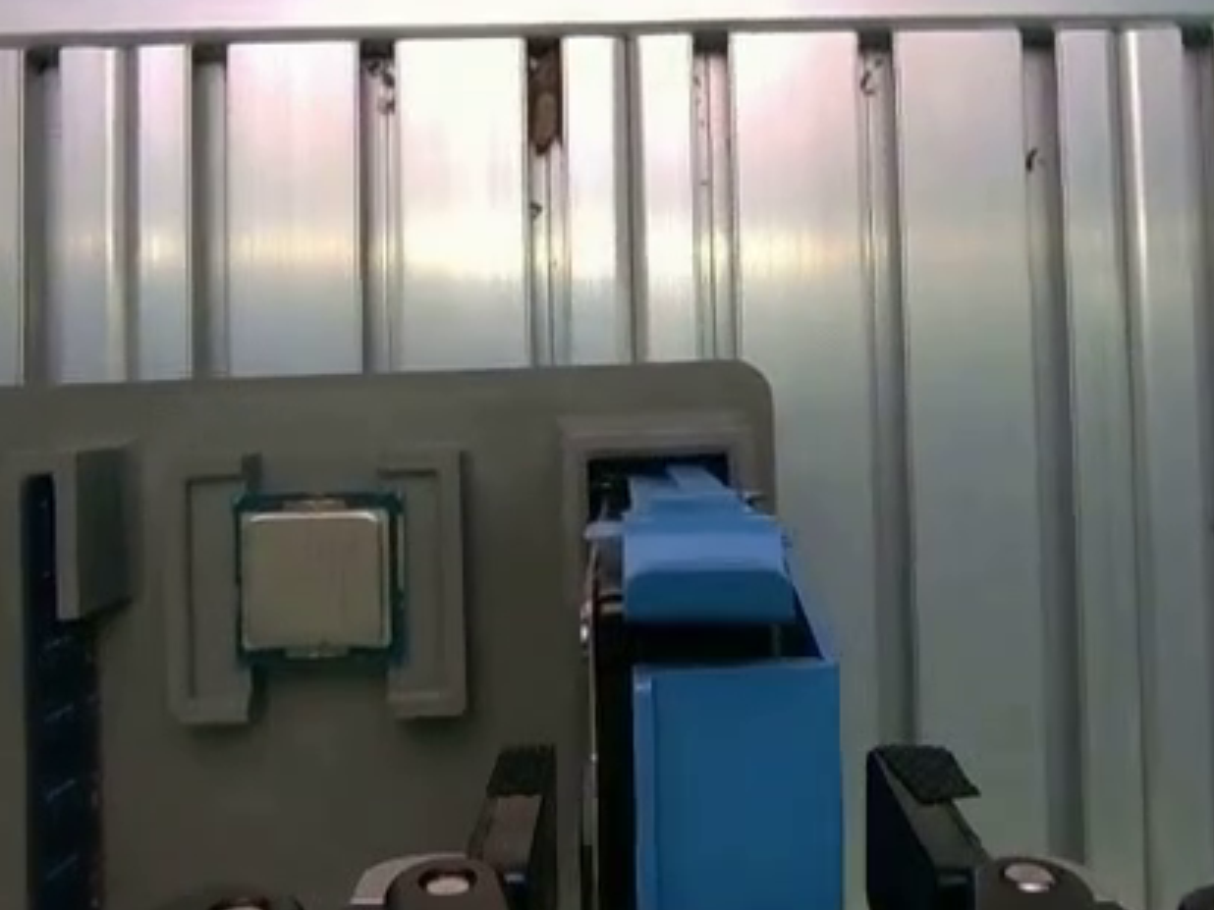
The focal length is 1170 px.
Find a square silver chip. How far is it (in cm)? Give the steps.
Location: (313, 561)
Edge pixels: (240, 578), (390, 578)
Size in the image = 390 - 240 = 150 px
Actual size ≈ 3.3 cm
Depth = focal length · actual size / size in the image = 1170 · 3.3 / 150 = 25.7 cm
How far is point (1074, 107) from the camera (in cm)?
28.4
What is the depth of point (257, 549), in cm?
25.3
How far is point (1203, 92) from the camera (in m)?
0.287
